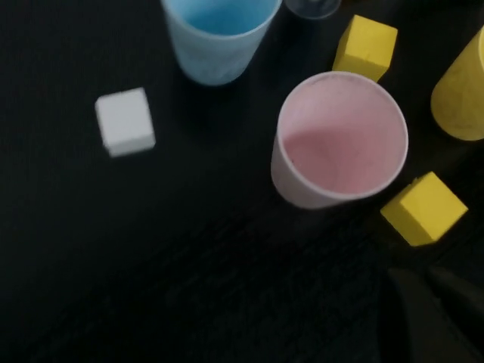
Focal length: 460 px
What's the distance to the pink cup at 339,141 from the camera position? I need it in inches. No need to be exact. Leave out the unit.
14
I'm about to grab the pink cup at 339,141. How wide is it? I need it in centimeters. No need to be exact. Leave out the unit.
8
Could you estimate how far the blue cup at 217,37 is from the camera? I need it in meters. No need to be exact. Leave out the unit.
0.29
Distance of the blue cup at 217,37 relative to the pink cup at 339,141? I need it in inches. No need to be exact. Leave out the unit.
5
